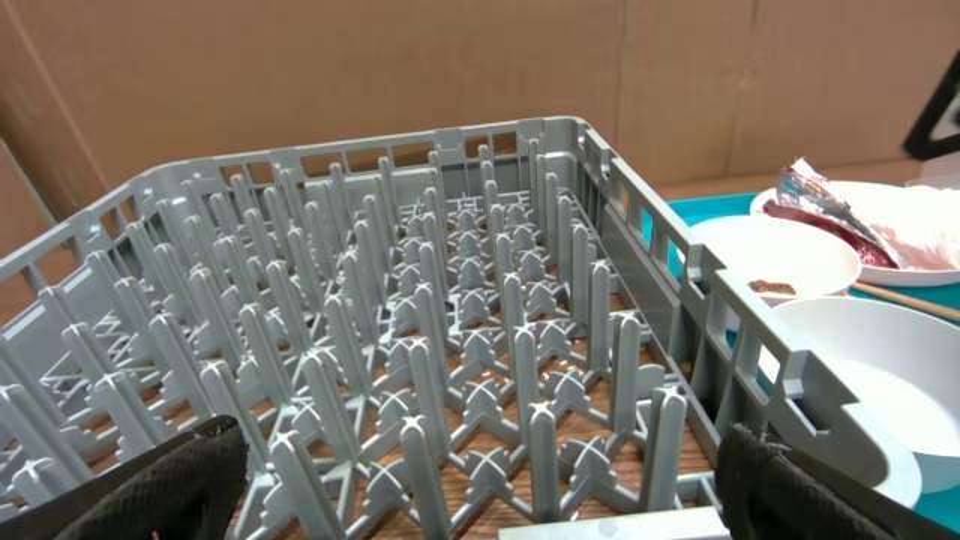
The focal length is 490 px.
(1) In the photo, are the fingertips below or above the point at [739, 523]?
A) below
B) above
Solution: B
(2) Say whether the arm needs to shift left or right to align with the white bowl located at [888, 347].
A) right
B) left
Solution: A
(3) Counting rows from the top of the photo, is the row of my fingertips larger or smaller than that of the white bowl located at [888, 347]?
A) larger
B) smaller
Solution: A
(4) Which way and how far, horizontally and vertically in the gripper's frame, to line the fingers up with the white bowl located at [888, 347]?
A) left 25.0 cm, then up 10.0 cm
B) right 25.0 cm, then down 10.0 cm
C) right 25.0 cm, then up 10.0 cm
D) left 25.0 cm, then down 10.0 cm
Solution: B
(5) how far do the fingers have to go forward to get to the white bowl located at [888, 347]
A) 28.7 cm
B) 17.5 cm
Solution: B
